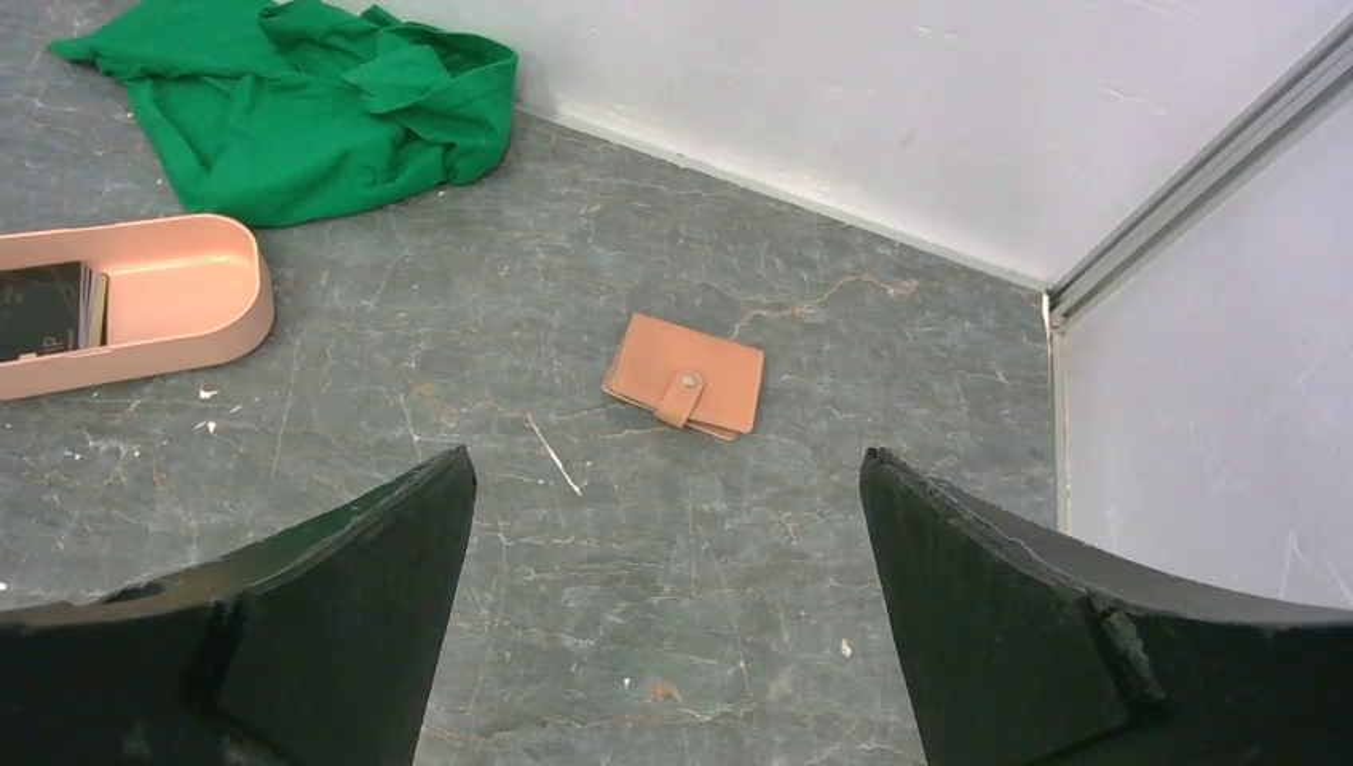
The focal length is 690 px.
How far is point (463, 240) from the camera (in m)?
0.550
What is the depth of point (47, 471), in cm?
41.1
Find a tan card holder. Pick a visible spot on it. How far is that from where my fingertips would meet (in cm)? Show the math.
Where the fingertips would meet: at (665, 463), depth: about 15.0 cm
Tan card holder: at (683, 374), depth: about 49.9 cm
Ahead = object depth - fingertip depth = 49.9 - 15.0 = 34.9 cm
Right of the fingertips: about 0.9 cm
Down from the fingertips: about -2.5 cm
Total distance = sqrt(ahead^2 + right^2 + down^2) = sqrt(34.9^2 + 0.9^2 + (-2.5)^2) = 35.0 cm
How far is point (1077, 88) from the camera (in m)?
0.509
